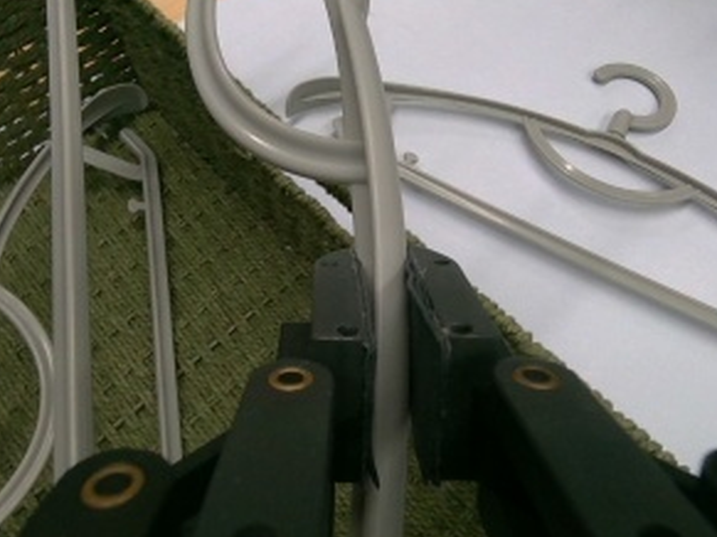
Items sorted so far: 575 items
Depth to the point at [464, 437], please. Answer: 8.0 cm
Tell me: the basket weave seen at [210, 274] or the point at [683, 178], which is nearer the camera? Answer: the basket weave seen at [210, 274]
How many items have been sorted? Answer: So far, 575 items have been sorted.
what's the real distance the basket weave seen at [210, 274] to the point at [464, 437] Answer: 25.6 cm
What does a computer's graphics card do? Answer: It processes and produces the images shown on a screen.
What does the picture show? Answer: A black gripper holds a grey plastic hanger above a green woven surface, with more grey hangers on the green weave and on a white surface.
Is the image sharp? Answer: It is slightly soft and low in resolution, but the main shapes are clear.
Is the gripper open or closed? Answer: Closed on a grey hanger
